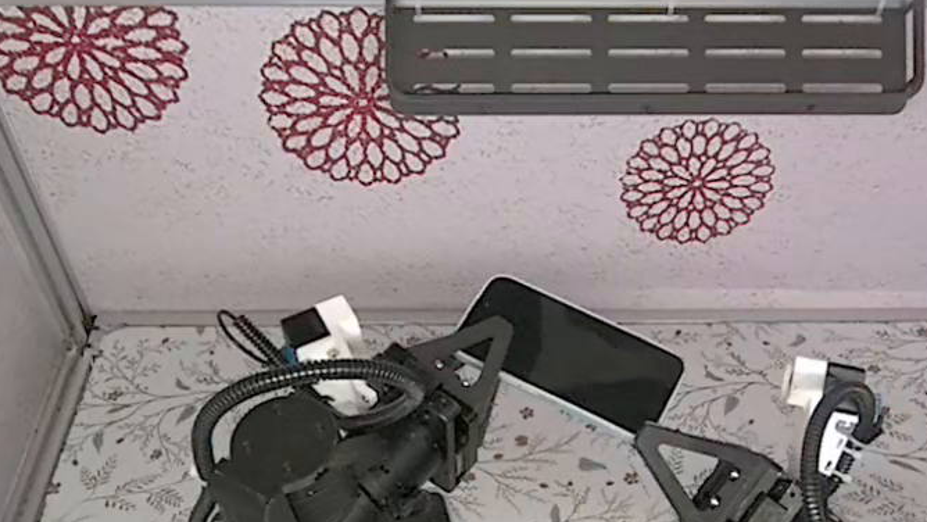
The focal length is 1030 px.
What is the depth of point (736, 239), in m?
1.209
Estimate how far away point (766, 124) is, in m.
1.089
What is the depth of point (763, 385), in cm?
118.1
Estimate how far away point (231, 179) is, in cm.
112.6
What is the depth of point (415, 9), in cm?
94.1
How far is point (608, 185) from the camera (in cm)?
115.2
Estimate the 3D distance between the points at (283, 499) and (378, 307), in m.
0.203
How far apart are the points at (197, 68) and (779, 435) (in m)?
0.716
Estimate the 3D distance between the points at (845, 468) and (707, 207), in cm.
58.1
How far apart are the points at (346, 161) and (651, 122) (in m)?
0.329
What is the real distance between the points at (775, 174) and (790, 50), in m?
0.199
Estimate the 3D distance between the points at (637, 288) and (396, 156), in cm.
33.9
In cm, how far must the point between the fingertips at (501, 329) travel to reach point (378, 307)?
8.4
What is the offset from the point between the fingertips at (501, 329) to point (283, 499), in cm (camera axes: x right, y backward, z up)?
-10.8, 16.7, -10.0
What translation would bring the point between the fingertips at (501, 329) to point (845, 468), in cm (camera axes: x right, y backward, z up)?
22.2, 2.9, -9.2
